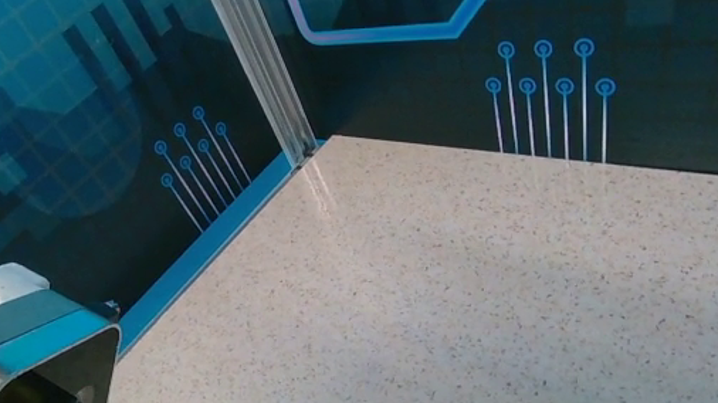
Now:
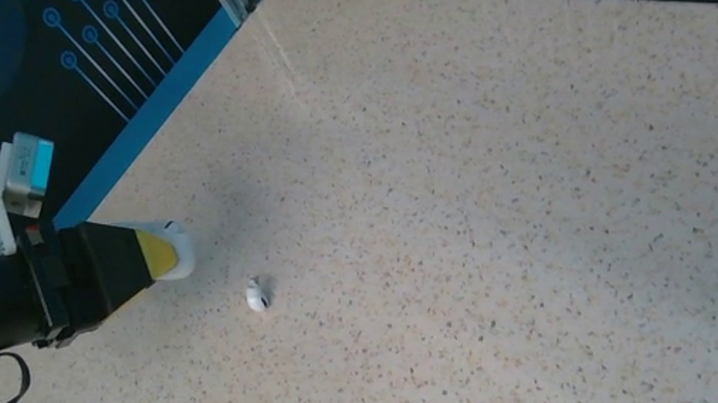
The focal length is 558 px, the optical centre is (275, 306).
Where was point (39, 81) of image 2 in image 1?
[142, 194]
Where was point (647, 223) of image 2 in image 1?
[651, 311]
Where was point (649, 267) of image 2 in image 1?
[657, 341]
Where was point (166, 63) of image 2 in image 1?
[237, 189]
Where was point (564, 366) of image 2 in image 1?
out of view
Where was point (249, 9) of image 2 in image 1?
[305, 154]
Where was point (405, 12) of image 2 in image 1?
[443, 163]
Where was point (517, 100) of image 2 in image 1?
[540, 226]
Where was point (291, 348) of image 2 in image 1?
out of view
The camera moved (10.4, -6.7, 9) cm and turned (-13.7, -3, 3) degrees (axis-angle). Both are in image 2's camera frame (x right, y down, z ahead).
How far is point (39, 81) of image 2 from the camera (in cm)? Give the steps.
In image 1: (142, 194)
Lens distortion: small
With the camera's turn undone = (142, 194) rotated by (13.7, 3, -3) degrees = (154, 55)
Disparity in x = 154 - 39 = 115 px
Pixels from centre = 154 - 275 = -121 px
Depth = (focal length * move right - pixels from centre * move ahead) / disparity = (558 * 10.4 - (-121) * 9) / 115 = (5803.2 - (-1089)) / 115 = 6892.2 / 115 = 59.9 cm
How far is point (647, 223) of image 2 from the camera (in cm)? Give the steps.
In image 1: (651, 311)
Lens distortion: small
With the camera's turn undone = (651, 311) rotated by (13.7, 3, -3) degrees = (704, 151)
Disparity in y = 151 - 223 = -72 px
Pixels from centre = 151 - 306 = -155 px
Depth = (focal length * move down - pixels from centre * move ahead) / disparity = (558 * (-6.7) - (-155) * 9) / (-72) = (-3738.6 - (-1395)) / (-72) = -2343.6 / (-72) = 32.5 cm
